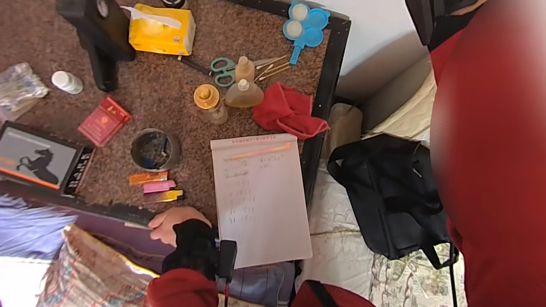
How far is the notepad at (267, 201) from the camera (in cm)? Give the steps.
Opposite edges: (251, 136), (268, 264)
True span ~ 28.1 cm
Span in the image = sqrt((268 - 251)**2 + (264 - 136)**2) = 129 px
Focal length ~ 260 px
Distance = focal length * true span / span in the image = 260 * 28.1 / 129 = 56.6 cm
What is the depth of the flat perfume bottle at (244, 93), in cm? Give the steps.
Opposite edges: (225, 95), (263, 95)
True span ~ 8.0 cm
Span in the image = 263 - 225 = 38 px
Distance = focal length * true span / span in the image = 260 * 8.0 / 38 = 54.7 cm
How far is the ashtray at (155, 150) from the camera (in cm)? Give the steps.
Opposite edges: (130, 150), (181, 150)
True span ~ 10.7 cm
Span in the image = 181 - 130 = 51 px
Distance = focal length * true span / span in the image = 260 * 10.7 / 51 = 54.5 cm
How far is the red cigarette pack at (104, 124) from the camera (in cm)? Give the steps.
Opposite edges: (120, 105), (88, 139)
True span ~ 9.9 cm
Span in the image = sqrt((120 - 88)**2 + (139 - 105)**2) = 47 px
Distance = focal length * true span / span in the image = 260 * 9.9 / 47 = 54.8 cm
